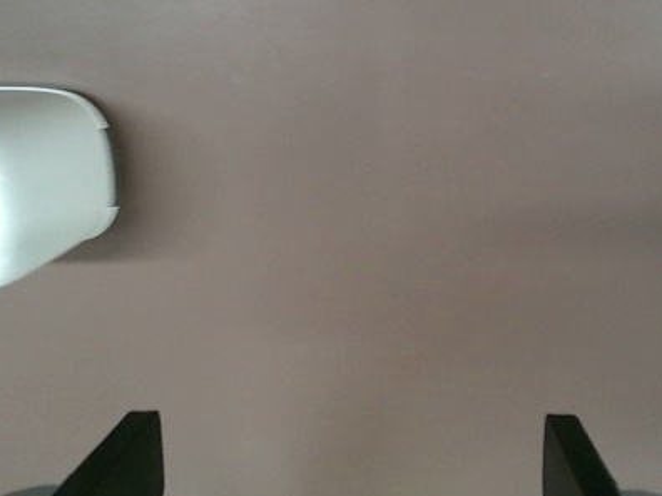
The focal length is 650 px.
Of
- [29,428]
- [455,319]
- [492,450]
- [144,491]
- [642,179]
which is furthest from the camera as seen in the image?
[29,428]

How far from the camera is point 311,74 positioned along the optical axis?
1.789 ft

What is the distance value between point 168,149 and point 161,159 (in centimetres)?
1.2

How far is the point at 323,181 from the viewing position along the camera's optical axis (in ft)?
1.883

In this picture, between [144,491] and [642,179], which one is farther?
[642,179]

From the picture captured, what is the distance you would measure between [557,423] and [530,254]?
0.450 meters

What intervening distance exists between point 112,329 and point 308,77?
31.0cm

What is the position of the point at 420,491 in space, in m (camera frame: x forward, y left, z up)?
(0.664, -0.092, -0.246)

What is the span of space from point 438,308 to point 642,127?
0.786ft

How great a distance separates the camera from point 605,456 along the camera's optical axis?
626mm

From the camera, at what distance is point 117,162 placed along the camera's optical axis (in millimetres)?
594

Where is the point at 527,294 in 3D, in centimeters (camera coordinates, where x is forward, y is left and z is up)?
(58.2, -18.0, -4.3)

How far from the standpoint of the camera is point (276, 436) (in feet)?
2.181

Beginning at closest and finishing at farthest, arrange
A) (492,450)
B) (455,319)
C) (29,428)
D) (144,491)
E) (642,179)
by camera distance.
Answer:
(144,491)
(642,179)
(455,319)
(492,450)
(29,428)

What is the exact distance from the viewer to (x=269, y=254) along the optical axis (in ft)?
1.979

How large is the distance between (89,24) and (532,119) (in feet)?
1.261

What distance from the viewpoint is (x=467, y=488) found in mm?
657

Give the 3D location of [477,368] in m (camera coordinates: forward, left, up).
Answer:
(0.612, -0.139, -0.114)

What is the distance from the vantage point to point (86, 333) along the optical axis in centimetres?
65.5

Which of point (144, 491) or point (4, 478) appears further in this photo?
point (4, 478)

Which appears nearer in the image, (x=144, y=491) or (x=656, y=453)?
(x=144, y=491)

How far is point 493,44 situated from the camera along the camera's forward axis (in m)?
0.516

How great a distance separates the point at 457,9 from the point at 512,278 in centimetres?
24.1
